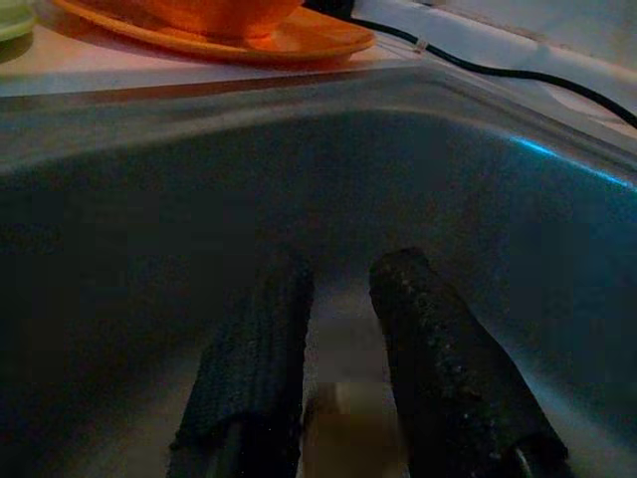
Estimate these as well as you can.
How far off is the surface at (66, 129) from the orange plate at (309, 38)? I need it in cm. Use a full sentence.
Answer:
distance from the orange plate at (309, 38) to the surface at (66, 129) is roughly 19.0 centimetres
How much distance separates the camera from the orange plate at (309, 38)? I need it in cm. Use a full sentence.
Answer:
Along the camera's viewing axis, the orange plate at (309, 38) is 28.4 centimetres out.
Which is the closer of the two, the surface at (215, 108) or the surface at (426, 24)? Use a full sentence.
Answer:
Between the surface at (215, 108) and the surface at (426, 24), the lens is nearest to the surface at (215, 108).
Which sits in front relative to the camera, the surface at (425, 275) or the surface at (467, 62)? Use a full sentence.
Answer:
Comparing the surface at (425, 275) with the surface at (467, 62), the nearer to the camera is the surface at (425, 275).
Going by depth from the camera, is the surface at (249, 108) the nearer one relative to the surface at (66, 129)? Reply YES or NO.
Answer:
NO.
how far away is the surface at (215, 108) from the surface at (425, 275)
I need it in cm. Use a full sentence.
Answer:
The surface at (425, 275) and the surface at (215, 108) sit about 14.8 centimetres from each other.
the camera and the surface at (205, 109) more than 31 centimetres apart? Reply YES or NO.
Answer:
NO.
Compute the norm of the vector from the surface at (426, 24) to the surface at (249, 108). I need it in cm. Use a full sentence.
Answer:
The distance from the surface at (426, 24) to the surface at (249, 108) is 24.6 centimetres.
